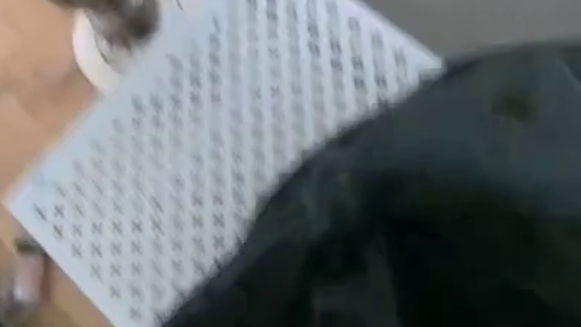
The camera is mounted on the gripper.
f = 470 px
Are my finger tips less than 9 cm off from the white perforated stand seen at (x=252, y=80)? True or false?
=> False.
